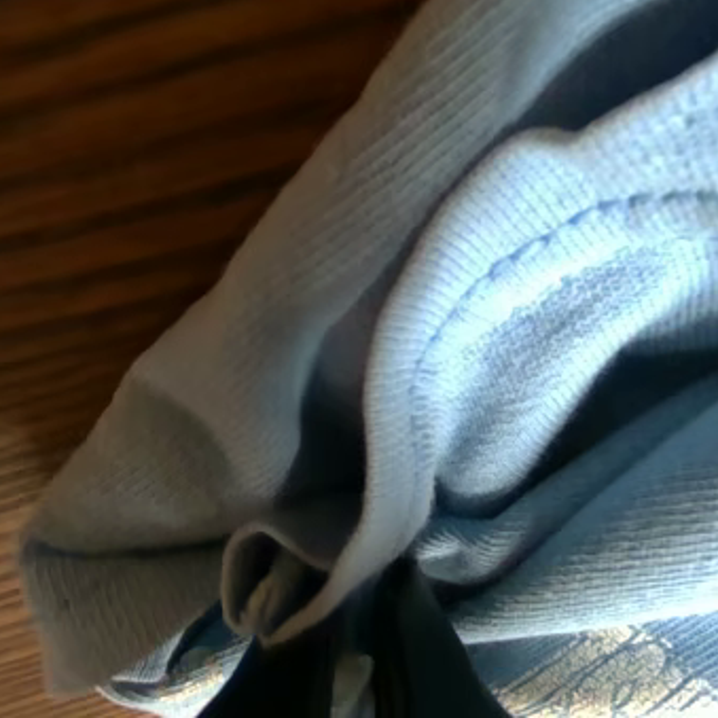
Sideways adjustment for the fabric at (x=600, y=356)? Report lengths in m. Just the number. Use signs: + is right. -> +0.03
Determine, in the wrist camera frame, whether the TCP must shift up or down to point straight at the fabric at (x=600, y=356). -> up
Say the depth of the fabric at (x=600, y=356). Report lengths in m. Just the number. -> 0.08
